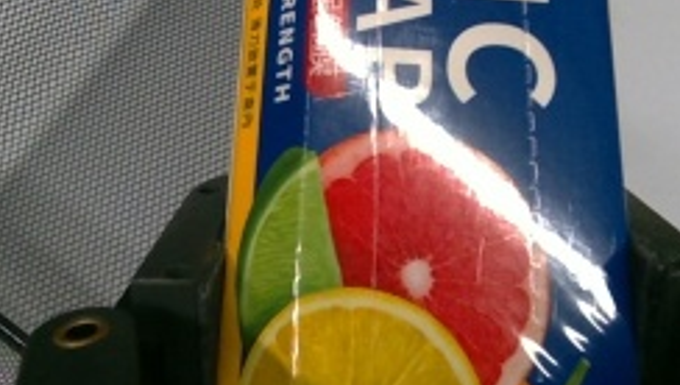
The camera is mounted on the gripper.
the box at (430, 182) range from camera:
7.8 cm
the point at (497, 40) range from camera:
8.3 cm
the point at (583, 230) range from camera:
7.8 cm
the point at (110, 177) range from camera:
28.4 cm
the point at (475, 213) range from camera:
7.8 cm
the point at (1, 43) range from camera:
28.8 cm
